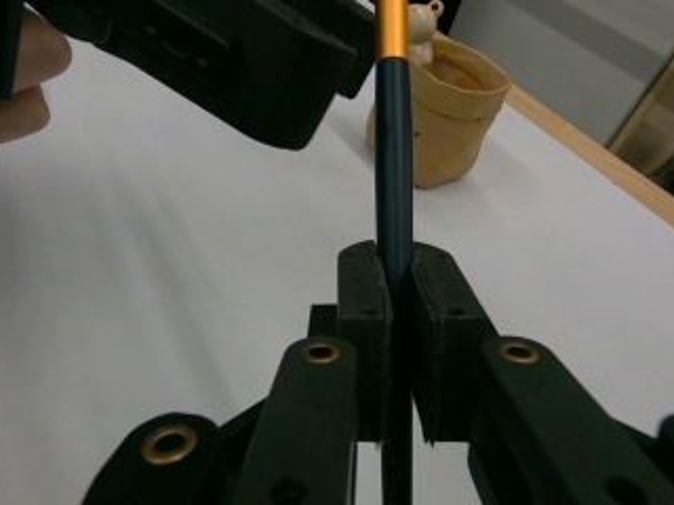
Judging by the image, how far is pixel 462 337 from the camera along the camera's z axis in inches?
2.89

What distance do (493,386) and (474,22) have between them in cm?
171.4

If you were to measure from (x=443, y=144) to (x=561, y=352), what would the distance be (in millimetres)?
145

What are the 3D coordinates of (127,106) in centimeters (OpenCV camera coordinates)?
(-14.6, -10.3, 32.3)

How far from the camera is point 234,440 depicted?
63mm

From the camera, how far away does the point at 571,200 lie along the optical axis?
0.350 meters

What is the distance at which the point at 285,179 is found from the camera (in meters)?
0.300

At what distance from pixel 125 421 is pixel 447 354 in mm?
154

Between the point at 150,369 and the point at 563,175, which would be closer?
the point at 150,369

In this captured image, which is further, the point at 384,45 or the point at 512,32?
the point at 512,32

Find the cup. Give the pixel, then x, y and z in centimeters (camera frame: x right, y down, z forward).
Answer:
(447,104), at (6.7, -9.0, 27.5)

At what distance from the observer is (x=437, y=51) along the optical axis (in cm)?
31.6

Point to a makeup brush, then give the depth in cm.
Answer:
(392, 158), 8.1 cm

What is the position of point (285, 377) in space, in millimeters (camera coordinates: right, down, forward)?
(-7, 17, 64)

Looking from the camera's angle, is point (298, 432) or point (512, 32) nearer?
point (298, 432)

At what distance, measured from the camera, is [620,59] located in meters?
1.231

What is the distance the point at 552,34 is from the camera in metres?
1.340

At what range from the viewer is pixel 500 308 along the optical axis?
0.847 feet

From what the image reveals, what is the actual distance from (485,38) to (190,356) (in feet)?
5.290
